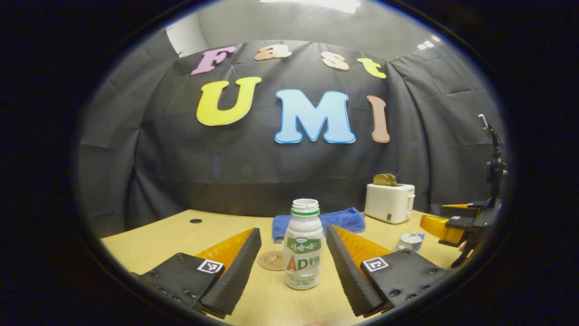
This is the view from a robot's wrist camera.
The distance between the lens and the surface at [237, 107] is 0.617 m.
Looking through the camera, the surface at [362, 91] is about 0.648 m away.
Of the surface at [231, 198] and the surface at [317, 270], the camera is farther from the surface at [231, 198].
